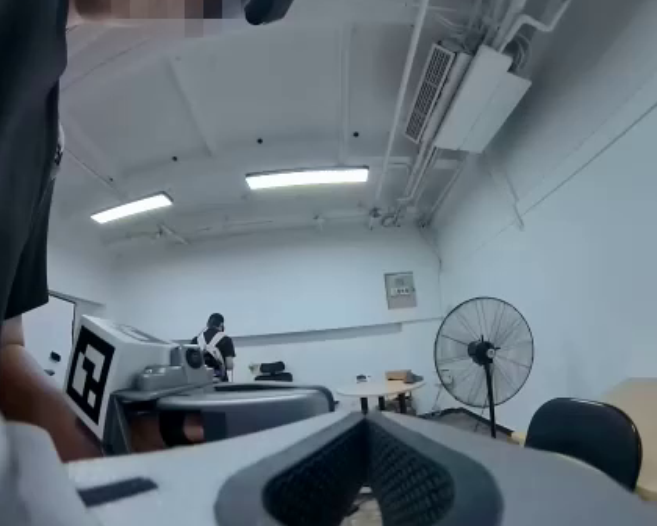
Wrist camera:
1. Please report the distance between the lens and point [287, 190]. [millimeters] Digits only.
3311
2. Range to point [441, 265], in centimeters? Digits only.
350.5
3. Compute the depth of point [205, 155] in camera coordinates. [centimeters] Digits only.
275.8
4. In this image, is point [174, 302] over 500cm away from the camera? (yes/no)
no
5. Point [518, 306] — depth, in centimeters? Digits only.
177.3
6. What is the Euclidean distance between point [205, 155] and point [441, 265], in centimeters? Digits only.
366.2
